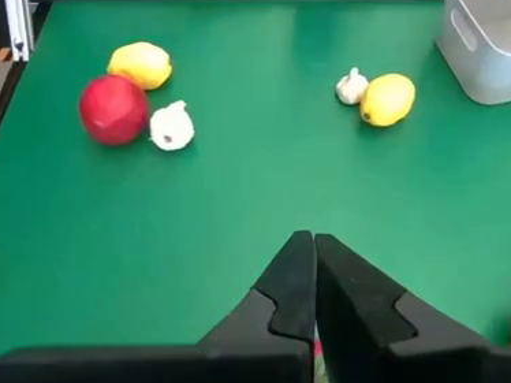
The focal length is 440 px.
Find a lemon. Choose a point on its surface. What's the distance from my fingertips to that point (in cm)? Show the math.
Where the fingertips would meet: at (315, 250), depth ≈ 10.9 cm
Lemon: at (388, 97), depth ≈ 44.7 cm
Forward = object depth - fingertip depth = 44.7 - 10.9 = 33.8 cm
Right of the fingertips ≈ 10.6 cm
Down from the fingertips ≈ -9.7 cm
Straight-line distance = √(forward² + right² + down²) = √(33.8² + 10.6² + (-9.7)²) = 36.7 cm
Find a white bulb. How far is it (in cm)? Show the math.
Pixel: (172, 131)
Edges: (163, 109), (178, 150)
Size in pixels = √((178 - 163)² + (150 - 109)²) = 44 px
Physical size ≈ 4.3 cm
Distance from the camera = focal length · physical size / size in pixels = 440 · 4.3 / 44 = 43.0 cm
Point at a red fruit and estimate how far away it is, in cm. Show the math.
Pixel: (115, 106)
Edges: (79, 110), (149, 110)
Size in pixels = 149 - 79 = 70 px
Physical size ≈ 6.5 cm
Distance from the camera = focal length · physical size / size in pixels = 440 · 6.5 / 70 = 40.9 cm
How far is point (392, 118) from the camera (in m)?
0.455
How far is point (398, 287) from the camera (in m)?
0.076
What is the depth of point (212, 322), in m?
0.370
